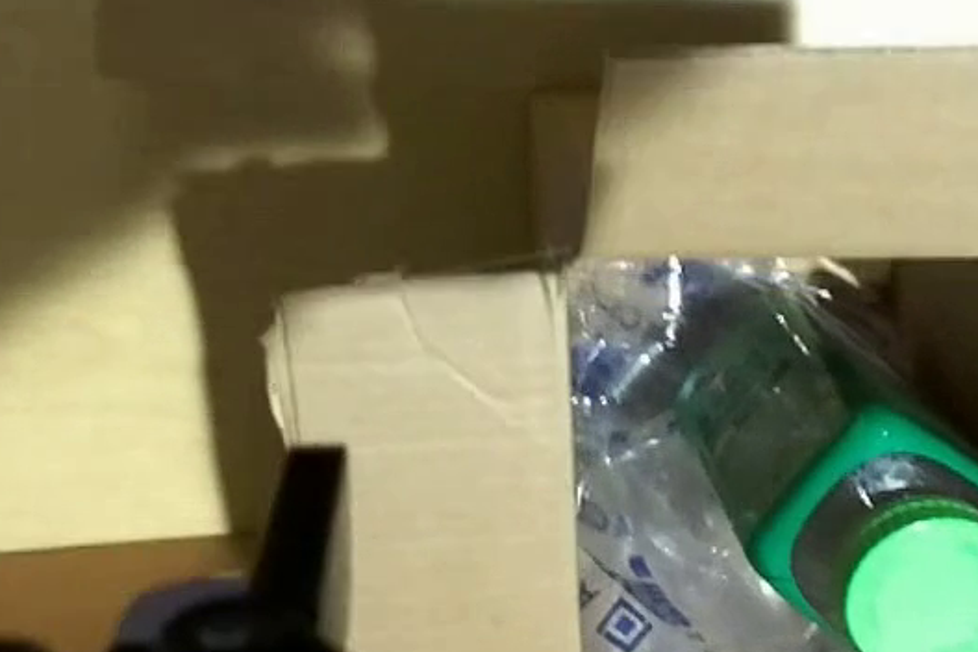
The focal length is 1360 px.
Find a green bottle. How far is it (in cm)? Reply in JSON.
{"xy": [878, 517], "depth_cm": 43.4}
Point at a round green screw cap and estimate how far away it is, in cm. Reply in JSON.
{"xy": [936, 595], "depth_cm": 43.2}
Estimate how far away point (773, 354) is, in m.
0.560
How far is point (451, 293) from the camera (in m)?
0.388
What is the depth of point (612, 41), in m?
0.603
